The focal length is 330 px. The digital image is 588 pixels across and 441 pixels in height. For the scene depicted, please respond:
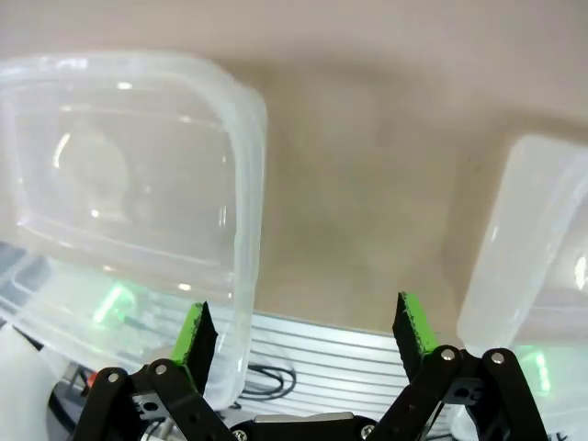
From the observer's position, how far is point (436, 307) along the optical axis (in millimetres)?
246

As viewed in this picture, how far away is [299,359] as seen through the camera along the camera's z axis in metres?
0.510

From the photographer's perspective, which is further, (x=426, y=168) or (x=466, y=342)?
(x=466, y=342)

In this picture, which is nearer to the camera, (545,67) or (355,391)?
(545,67)

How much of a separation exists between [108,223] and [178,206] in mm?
80

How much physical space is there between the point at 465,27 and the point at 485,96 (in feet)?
0.144

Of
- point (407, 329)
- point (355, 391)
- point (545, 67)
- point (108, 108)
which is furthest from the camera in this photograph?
point (355, 391)

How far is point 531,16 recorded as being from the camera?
0.450 ft

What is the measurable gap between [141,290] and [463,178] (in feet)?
0.952

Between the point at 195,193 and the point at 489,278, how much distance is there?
9.08 inches

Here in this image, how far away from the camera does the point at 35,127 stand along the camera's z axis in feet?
0.752

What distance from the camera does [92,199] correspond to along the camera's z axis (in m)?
0.254

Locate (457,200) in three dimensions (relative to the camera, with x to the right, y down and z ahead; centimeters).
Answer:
(10.8, -1.7, 20.3)

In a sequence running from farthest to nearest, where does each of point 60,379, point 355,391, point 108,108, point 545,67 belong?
point 355,391 > point 60,379 > point 108,108 > point 545,67

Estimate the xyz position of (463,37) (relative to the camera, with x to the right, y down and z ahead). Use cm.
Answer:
(9.9, -11.1, 15.5)

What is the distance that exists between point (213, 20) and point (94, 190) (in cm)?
17.1

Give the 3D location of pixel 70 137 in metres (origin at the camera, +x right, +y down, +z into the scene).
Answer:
(-0.187, -0.075, 0.228)

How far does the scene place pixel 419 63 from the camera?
0.554 feet

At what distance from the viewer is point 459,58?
6.38 inches

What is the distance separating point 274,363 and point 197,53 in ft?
1.562

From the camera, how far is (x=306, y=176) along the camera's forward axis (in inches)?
8.43

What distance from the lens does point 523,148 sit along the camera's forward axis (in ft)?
0.582

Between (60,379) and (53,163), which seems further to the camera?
(60,379)
